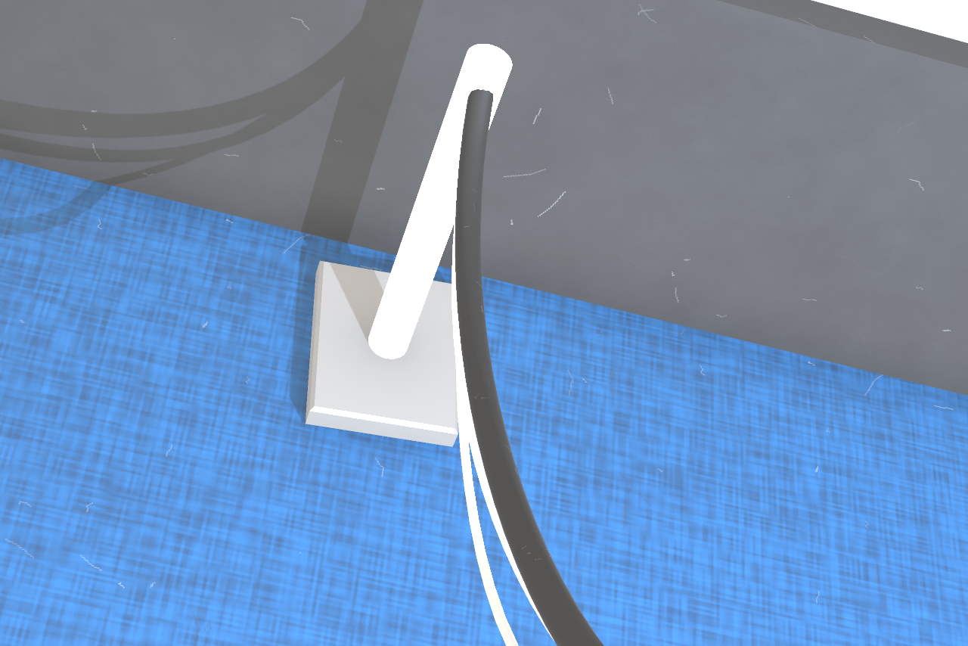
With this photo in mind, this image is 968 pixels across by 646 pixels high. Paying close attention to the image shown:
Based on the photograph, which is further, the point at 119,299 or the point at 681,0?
the point at 119,299

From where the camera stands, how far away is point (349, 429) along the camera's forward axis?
970 millimetres

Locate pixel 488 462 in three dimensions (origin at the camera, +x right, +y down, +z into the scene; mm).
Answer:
(2, 51, 689)

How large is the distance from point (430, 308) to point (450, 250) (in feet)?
0.15

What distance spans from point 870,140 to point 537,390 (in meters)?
0.22

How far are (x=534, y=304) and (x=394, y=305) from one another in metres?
0.13

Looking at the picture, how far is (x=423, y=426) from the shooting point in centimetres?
97.0

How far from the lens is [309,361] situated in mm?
993

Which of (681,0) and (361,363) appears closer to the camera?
(681,0)

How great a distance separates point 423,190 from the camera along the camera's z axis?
90.6 centimetres

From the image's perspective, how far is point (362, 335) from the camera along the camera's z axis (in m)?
1.00

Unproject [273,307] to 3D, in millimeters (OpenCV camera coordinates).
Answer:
(-113, -8, 1013)

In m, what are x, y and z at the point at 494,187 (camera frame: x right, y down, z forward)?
(0.005, -0.073, 1.015)

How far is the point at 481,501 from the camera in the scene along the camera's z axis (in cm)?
96.7

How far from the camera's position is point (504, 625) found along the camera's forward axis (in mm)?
642

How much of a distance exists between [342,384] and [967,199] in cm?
34.1

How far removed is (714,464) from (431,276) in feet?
0.65

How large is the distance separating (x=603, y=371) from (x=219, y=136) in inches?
9.66

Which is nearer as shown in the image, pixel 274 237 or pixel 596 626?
pixel 596 626

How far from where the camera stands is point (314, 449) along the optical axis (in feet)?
3.15

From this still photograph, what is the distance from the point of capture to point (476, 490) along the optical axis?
97.1 cm
